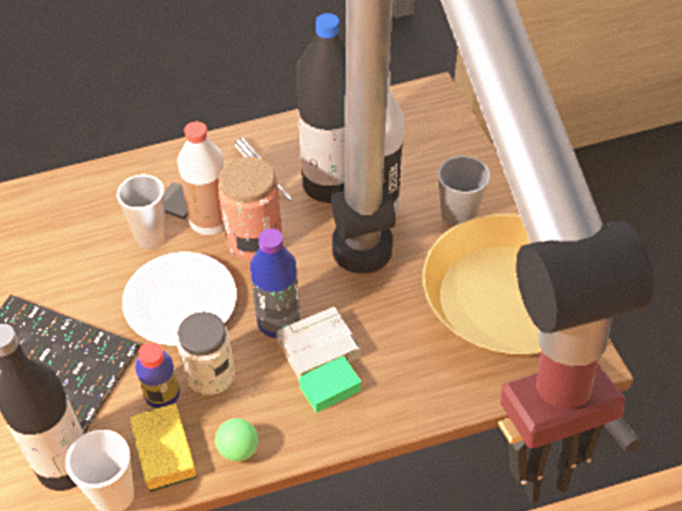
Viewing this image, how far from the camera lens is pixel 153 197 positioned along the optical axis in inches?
57.31

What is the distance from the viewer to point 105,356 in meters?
1.343

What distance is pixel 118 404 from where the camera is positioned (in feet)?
4.299

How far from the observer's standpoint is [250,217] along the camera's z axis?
138.0 centimetres

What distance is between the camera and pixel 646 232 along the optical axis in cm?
264.6

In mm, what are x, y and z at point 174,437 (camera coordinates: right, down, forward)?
(-211, 232, 1243)

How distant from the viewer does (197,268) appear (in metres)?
1.439

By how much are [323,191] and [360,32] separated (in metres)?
0.424

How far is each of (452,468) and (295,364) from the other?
1.011 metres

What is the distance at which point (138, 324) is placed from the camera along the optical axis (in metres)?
1.371

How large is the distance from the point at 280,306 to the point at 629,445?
46.4 centimetres

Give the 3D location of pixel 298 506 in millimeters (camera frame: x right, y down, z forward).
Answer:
(-93, 553, 2165)

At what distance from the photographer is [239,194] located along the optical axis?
1.353 metres

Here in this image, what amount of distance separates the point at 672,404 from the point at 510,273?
107.3 centimetres

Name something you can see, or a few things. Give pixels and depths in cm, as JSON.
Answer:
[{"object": "cup", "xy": [462, 179], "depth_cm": 149.8}, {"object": "jar", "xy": [206, 353], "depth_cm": 123.9}, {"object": "bottle", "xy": [273, 285], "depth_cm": 127.9}]
